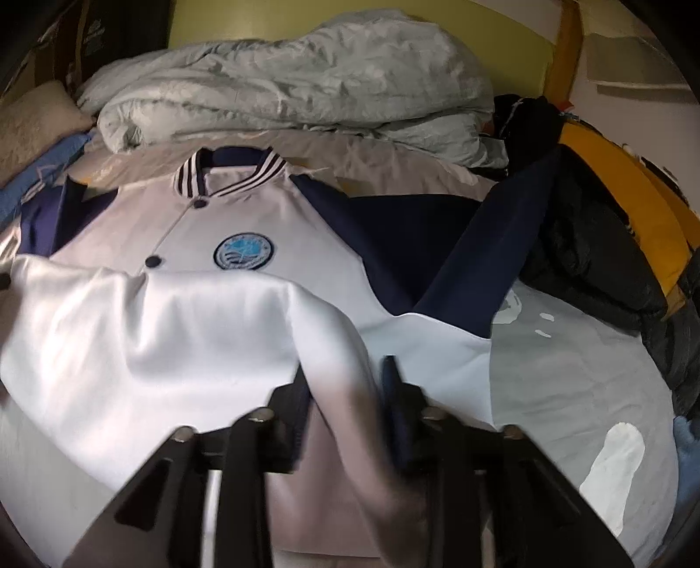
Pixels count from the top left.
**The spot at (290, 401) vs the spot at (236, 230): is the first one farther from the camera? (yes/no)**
No.

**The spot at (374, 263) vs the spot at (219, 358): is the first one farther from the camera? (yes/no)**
Yes.

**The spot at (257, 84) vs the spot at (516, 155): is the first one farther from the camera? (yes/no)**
No.

